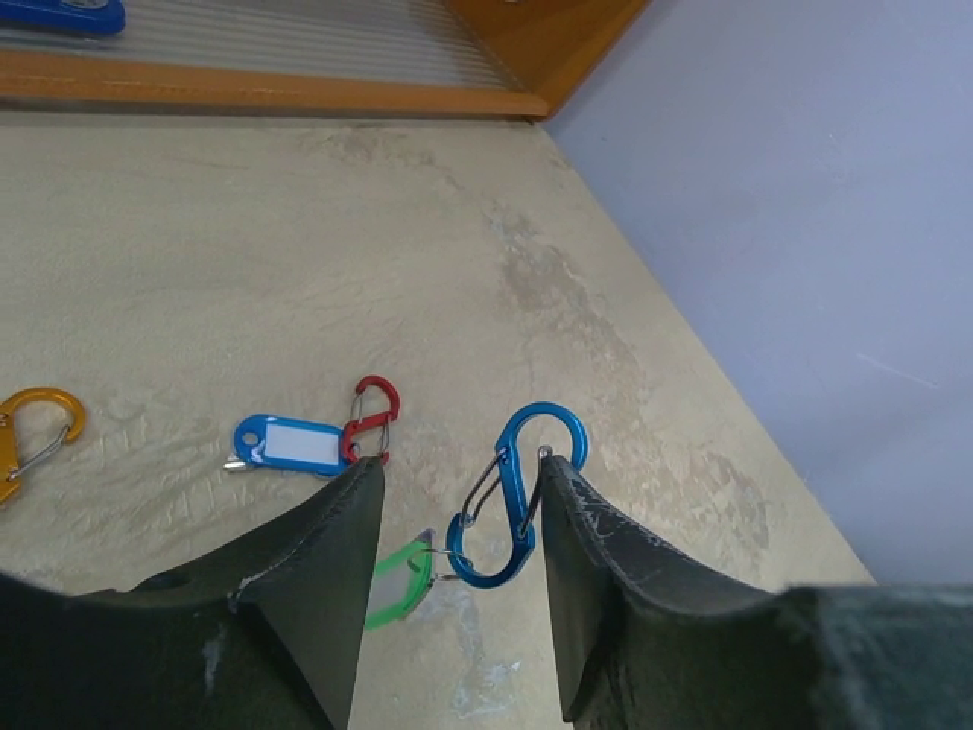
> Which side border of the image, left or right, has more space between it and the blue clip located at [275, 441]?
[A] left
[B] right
[B] right
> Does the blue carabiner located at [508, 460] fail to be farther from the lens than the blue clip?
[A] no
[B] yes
[B] yes
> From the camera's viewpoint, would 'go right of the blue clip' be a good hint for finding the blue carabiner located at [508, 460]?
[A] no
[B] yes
[B] yes
